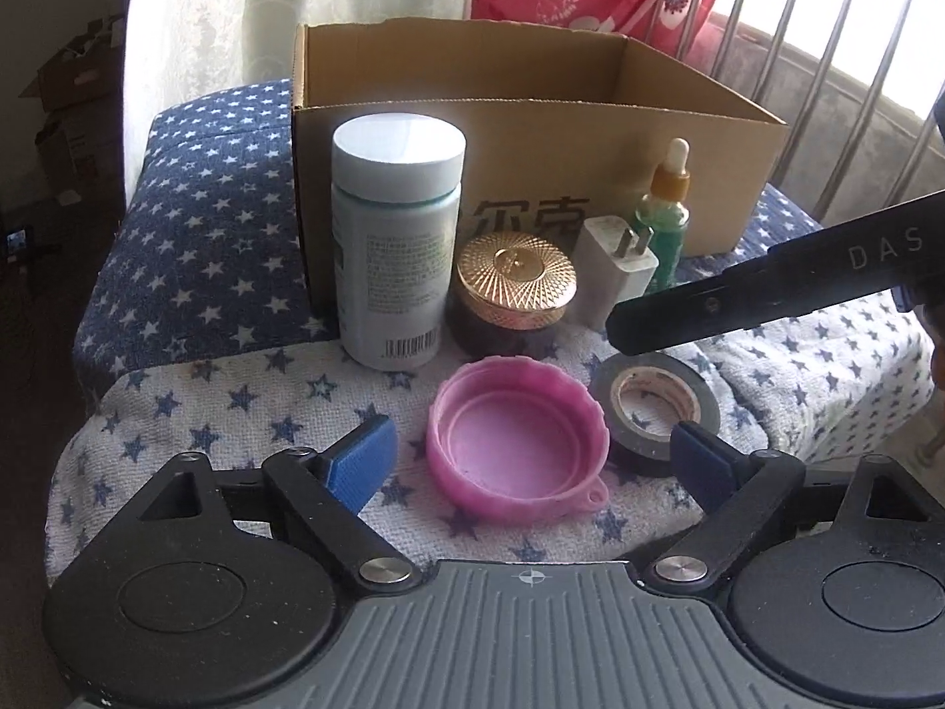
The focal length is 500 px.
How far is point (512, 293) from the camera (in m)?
0.217
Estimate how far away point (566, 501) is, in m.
0.170
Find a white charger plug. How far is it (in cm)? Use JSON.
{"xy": [616, 269], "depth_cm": 24.0}
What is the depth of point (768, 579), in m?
0.055
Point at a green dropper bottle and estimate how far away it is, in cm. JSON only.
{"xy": [666, 203], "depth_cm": 26.2}
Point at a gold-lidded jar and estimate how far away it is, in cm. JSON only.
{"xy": [516, 283], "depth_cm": 22.1}
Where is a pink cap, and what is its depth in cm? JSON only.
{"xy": [516, 436], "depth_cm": 19.9}
